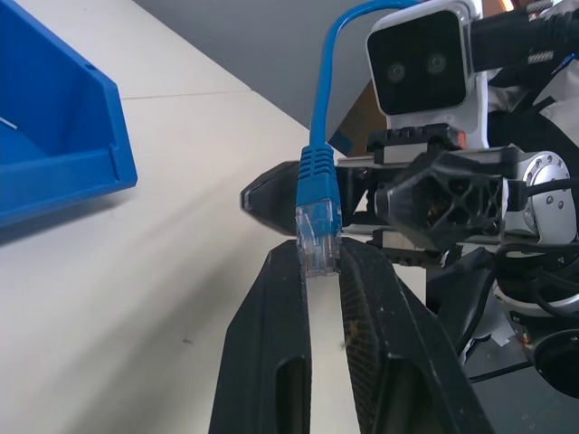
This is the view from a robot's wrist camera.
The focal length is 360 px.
The range from the camera to the point at (167, 326) is 8 inches.
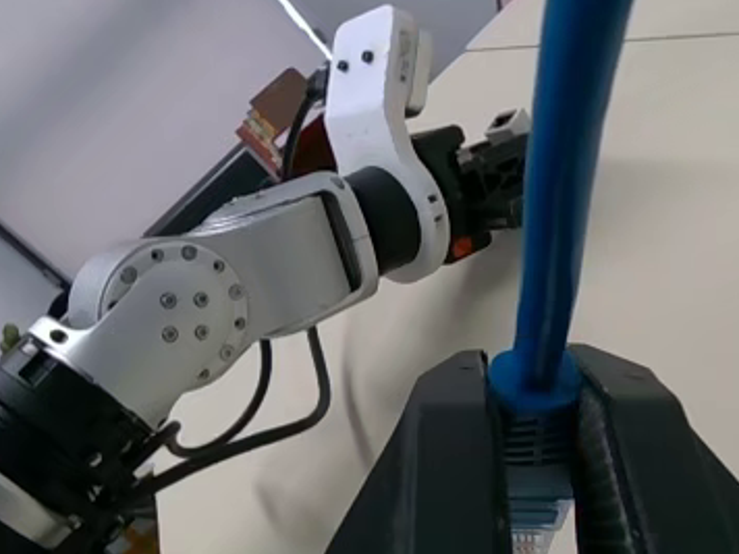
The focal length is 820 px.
The range from the camera to the point at (729, 492) is 3 inches.
